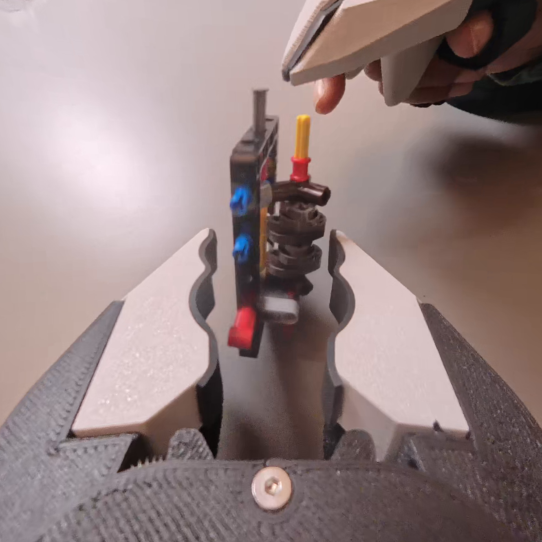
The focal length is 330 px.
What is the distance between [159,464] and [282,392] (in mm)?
114

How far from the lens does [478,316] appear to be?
185 millimetres

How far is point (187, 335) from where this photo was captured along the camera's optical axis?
82 millimetres

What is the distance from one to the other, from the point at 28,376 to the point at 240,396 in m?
0.100

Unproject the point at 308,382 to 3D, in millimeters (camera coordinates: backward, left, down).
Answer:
(-164, -19, 55)

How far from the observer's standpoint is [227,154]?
22.5cm

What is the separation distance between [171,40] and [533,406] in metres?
0.358

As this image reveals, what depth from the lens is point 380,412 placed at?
0.065 metres

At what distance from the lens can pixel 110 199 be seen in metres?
0.202

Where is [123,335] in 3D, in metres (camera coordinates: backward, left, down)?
(-0.082, 0.037, 0.016)

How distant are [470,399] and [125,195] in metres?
0.203

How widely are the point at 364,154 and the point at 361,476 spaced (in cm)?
22.2

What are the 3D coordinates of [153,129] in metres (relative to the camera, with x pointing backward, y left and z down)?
(-0.230, 0.082, -0.100)

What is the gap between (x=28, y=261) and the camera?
181mm

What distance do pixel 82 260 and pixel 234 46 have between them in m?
0.222

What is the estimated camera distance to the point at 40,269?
0.590 feet

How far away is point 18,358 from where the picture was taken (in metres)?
0.160

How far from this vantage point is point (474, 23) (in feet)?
0.386
